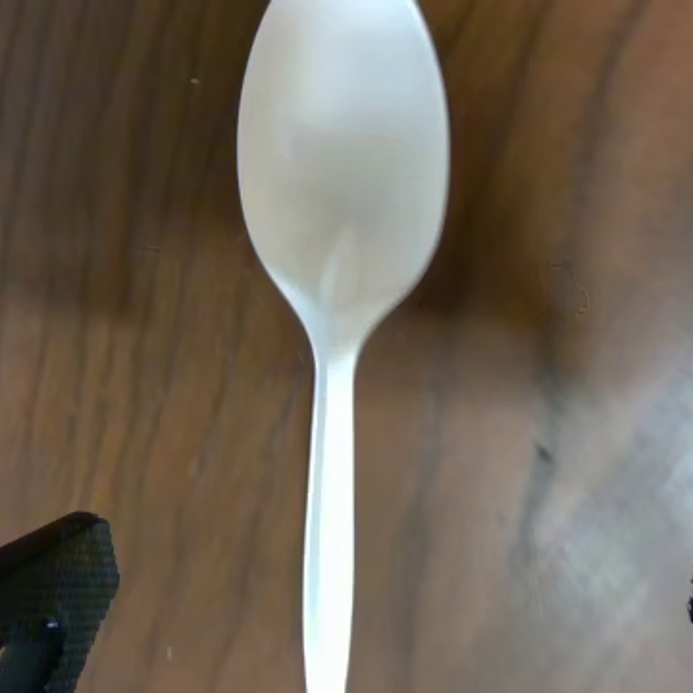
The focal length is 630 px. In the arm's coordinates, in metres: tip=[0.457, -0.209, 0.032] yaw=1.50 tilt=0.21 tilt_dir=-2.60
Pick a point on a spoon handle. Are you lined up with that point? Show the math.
Spoon handle: pixel (332, 472)
Where the gripper would land: (424, 460)
Offset right in the image ≈ -0.021 m
Offset up in the image ≈ -0.004 m
Image right, in the arm's axes = (cos(yaw), sin(yaw)) = (cos(1.50), sin(1.50)) = (0.071, 0.997)
Image up, in the arm's axes = (-sin(yaw), cos(yaw)) = (-0.997, 0.071)
Move = offset right × image right + offset up × image up = -0.021 × (0.071, 0.997) + (-0.004) × (-0.997, 0.071) = (0.002, -0.021) m
New position = tip + move = (0.457, -0.209) + (0.002, -0.021) = (0.459, -0.230) m
Length of the move = √(0.002² + (-0.021)²) = 0.021 m
Lined up (within 0.02 m)? 0.021 ≥ 0.02, so no
